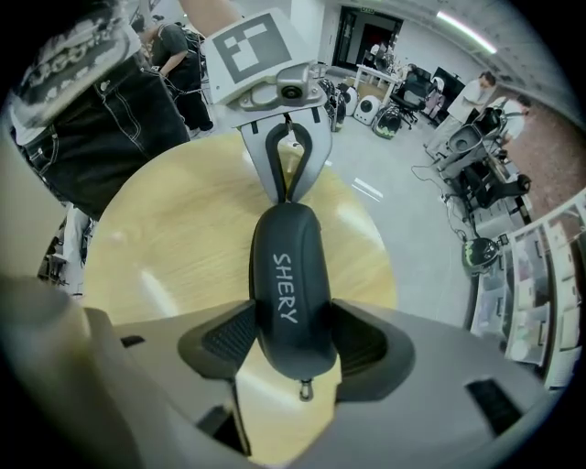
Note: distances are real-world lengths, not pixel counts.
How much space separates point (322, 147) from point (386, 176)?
1496mm

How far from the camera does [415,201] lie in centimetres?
110.5

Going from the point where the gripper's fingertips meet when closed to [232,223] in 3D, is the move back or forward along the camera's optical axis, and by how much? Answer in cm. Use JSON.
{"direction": "forward", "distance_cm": 5.8}

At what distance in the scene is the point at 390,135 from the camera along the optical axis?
137.6cm

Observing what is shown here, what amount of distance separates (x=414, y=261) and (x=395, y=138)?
1.75m

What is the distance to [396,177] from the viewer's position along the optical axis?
120.4 cm

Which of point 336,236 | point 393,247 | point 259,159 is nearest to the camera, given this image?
point 259,159

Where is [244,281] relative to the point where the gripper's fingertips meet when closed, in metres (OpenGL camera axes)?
(-0.046, -0.002, -0.034)

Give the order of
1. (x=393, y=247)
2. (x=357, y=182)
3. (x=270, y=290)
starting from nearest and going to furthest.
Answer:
(x=270, y=290)
(x=393, y=247)
(x=357, y=182)

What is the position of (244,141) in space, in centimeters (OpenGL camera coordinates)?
(-5.1, 9.5, -12.9)

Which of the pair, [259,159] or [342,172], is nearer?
[259,159]

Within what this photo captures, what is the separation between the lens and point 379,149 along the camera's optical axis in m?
1.35

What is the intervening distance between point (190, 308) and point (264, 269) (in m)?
0.11

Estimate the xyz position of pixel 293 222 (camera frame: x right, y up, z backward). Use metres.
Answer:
(0.001, 0.007, -0.116)

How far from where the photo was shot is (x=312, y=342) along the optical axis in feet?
0.28

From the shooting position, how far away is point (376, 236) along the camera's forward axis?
17.2 centimetres

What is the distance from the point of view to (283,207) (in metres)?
0.12

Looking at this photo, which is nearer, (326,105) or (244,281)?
(244,281)

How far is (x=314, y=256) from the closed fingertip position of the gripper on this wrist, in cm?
4.1

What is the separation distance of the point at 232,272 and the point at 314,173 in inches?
5.53

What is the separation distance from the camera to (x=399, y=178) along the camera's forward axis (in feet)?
3.94

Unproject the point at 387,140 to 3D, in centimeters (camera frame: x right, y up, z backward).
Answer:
(128.6, 121.4, -145.2)

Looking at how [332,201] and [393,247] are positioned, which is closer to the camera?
[332,201]

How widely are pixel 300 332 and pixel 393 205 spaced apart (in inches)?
53.74

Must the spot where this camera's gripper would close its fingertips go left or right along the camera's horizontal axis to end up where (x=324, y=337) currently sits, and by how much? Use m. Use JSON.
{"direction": "right", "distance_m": 0.032}

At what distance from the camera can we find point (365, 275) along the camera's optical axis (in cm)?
15.2

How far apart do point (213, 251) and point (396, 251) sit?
119.2 centimetres
